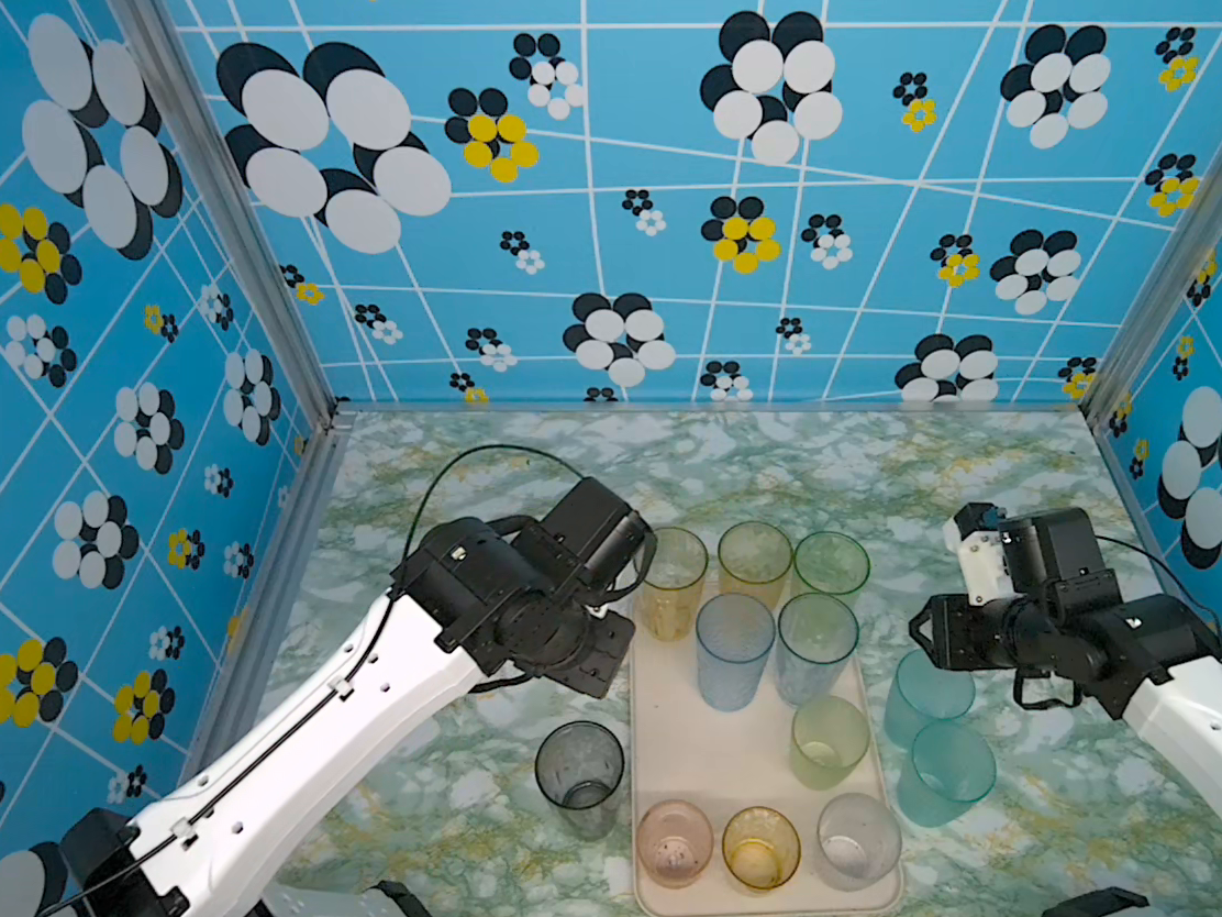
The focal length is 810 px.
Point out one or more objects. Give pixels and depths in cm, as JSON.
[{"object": "frosted pink glass", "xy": [675, 839], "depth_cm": 82.8}, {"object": "olive clear small glass", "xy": [762, 850], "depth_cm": 82.5}, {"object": "teal clear glass", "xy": [819, 628], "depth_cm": 87.0}, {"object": "frosted white glass", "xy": [857, 844], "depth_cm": 82.5}, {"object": "teal glass", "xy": [956, 771], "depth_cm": 81.5}, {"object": "dark grey clear glass", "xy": [582, 783], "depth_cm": 86.7}]
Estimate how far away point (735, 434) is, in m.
1.21
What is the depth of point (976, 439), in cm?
119.2
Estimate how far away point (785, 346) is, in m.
1.20
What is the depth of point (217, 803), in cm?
40.6
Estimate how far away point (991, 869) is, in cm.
82.0
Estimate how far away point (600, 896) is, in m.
0.81
